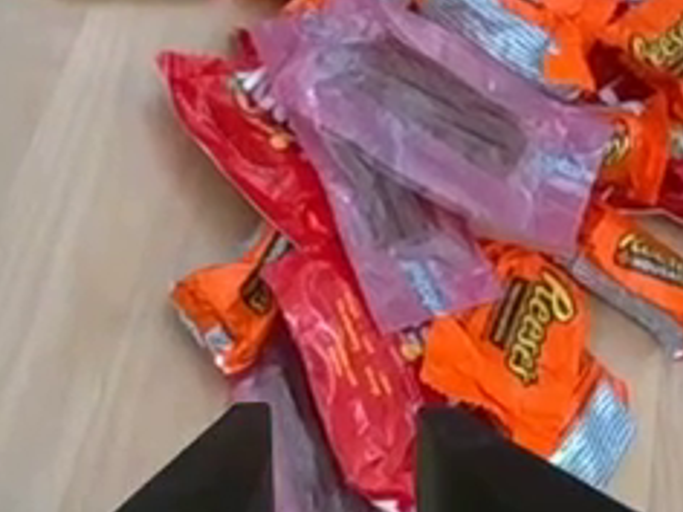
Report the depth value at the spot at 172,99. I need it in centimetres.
~30.0 centimeters
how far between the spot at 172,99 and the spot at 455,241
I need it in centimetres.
~10.3 centimeters
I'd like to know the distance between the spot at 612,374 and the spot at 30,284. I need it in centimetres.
~20.0 centimeters
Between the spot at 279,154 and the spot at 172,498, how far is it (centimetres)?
~23.4 centimeters
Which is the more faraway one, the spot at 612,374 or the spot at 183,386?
the spot at 612,374
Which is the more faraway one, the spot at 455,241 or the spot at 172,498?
the spot at 455,241
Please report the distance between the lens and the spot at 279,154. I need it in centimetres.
~30.3 centimeters
